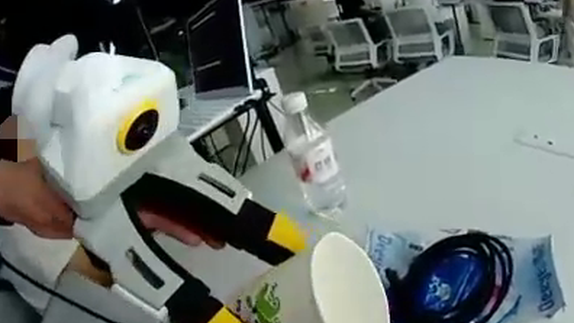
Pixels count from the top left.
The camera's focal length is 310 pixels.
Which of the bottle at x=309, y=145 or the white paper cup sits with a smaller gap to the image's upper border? the bottle
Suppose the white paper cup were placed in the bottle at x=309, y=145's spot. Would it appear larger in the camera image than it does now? no
